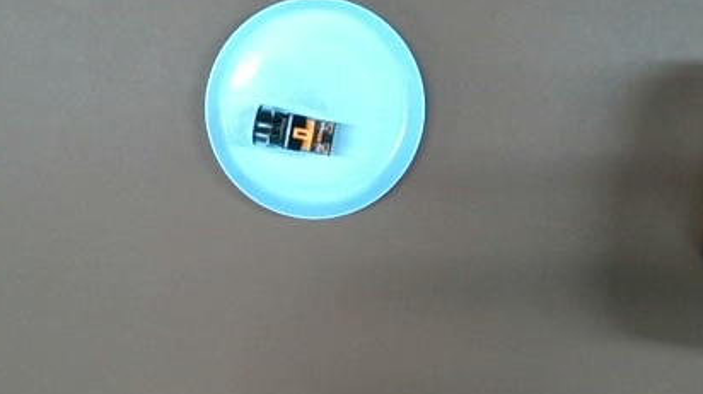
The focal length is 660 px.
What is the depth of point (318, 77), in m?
0.567
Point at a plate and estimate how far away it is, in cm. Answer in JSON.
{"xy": [342, 45], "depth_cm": 56.2}
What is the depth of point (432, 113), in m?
0.579
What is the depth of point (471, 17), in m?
0.565
